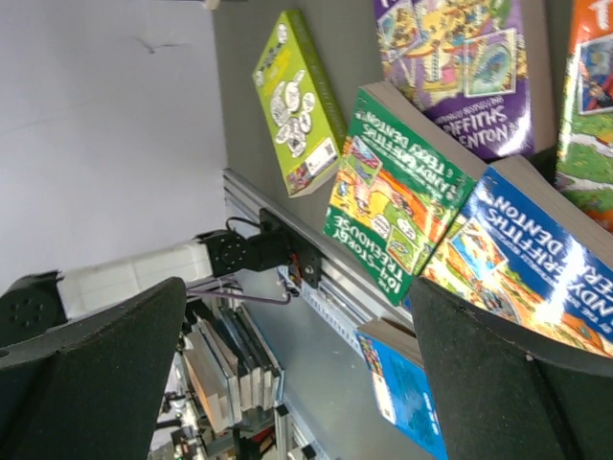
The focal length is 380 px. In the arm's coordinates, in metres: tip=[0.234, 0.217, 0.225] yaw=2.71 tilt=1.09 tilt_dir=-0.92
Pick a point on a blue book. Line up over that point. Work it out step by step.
Blue book: at (405, 402)
Where the gripper would land: (532, 208)
Gap right in the picture ≈ -0.085 m
Gap up in the picture ≈ -0.269 m
Picture right, in the arm's axes = (cos(yaw), sin(yaw)) = (cos(2.71), sin(2.71)) = (-0.908, 0.418)
Picture up, in the arm's axes = (-sin(yaw), cos(yaw)) = (-0.418, -0.908)
Move = gap right * picture right + gap up * picture up = -0.085 * (-0.908, 0.418) + (-0.269) * (-0.418, -0.908) = (0.190, 0.209) m
Goal = tip + move = (0.234, 0.217) + (0.190, 0.209) = (0.424, 0.426) m
Distance to move = sqrt(0.190^2 + 0.209^2) = 0.282 m
Already lined up (within 0.02 m)? 0.282 >= 0.02, so no
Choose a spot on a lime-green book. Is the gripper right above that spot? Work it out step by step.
Lime-green book: at (305, 122)
Where the gripper would land: (532, 208)
Gap right in the picture ≈ -0.300 m
Gap up in the picture ≈ 0.007 m
Picture right, in the arm's axes = (cos(yaw), sin(yaw)) = (cos(2.71), sin(2.71)) = (-0.908, 0.418)
Picture up, in the arm's axes = (-sin(yaw), cos(yaw)) = (-0.418, -0.908)
Move = gap right * picture right + gap up * picture up = -0.300 * (-0.908, 0.418) + 0.007 * (-0.418, -0.908) = (0.269, -0.132) m
Goal = tip + move = (0.234, 0.217) + (0.269, -0.132) = (0.503, 0.085) m
Distance to move = sqrt(0.269^2 + (-0.132)^2) = 0.300 m
Lined up (within 0.02 m)? 0.300 >= 0.02, so no
